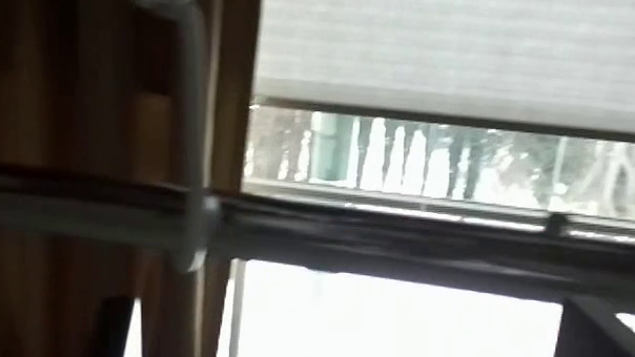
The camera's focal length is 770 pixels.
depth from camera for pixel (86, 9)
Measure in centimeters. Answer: approximately 90.5 centimeters
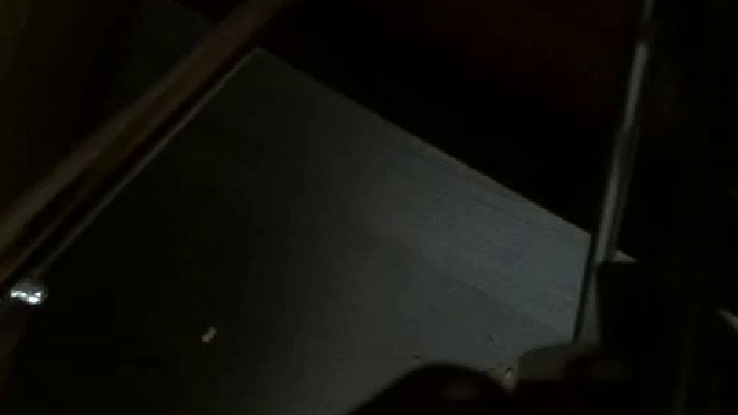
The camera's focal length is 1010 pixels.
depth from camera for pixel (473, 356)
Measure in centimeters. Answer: approximately 66.8 centimeters
